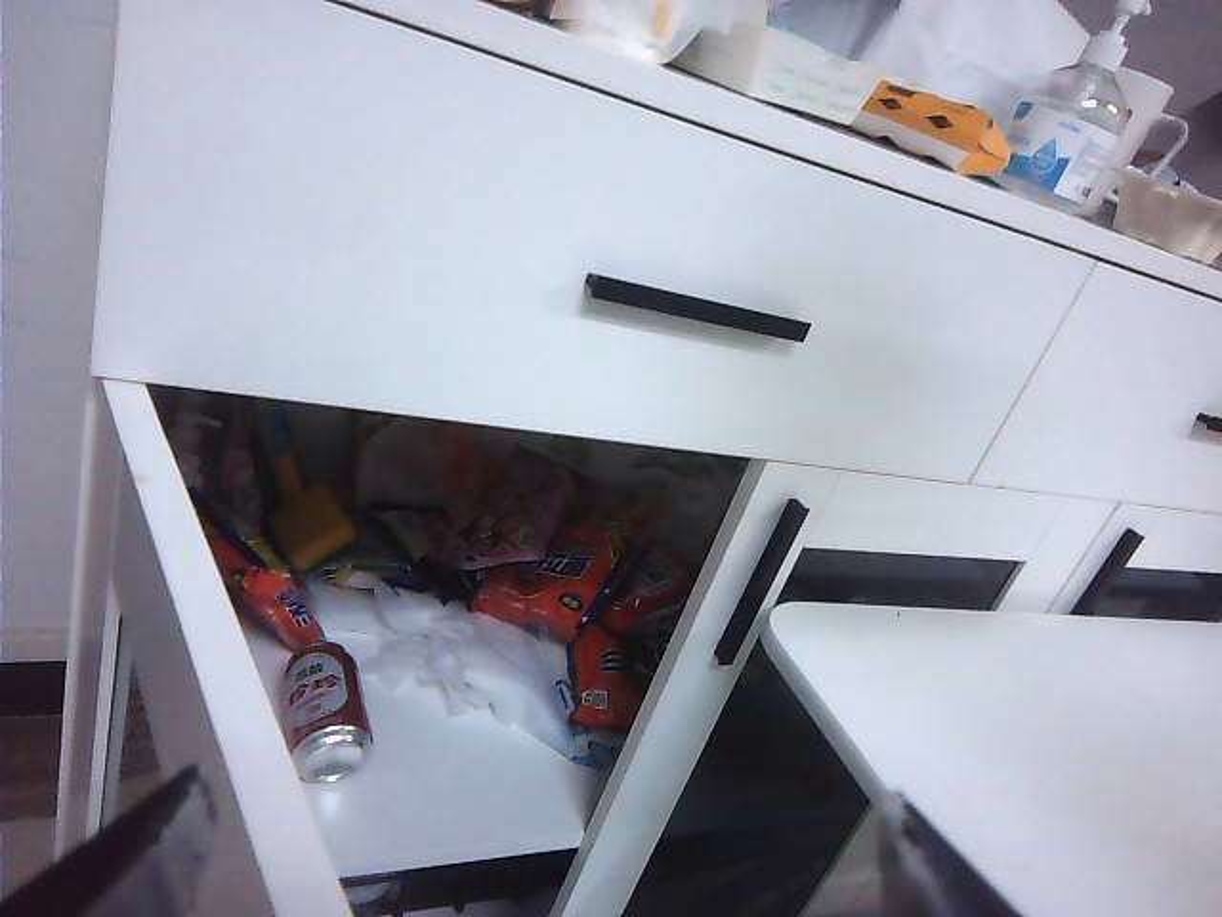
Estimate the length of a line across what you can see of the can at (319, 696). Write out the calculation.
Physical size ≈ 12.1 cm
Edges: (309, 646), (338, 779)
Size in the image = √((338 − 309)² + (779 − 646)²) = 136 px
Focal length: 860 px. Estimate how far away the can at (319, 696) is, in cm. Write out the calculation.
Depth = focal length × physical size ÷ size in the image = 860 × 12.1 ÷ 136 = 76.5 cm
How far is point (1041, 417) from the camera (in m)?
0.672
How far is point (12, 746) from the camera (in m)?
1.223
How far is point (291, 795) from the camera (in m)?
0.246
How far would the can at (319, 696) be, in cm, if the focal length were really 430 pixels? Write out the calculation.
Depth = focal length × physical size ÷ size in the image = 430 × 12.1 ÷ 136 = 38.3 cm
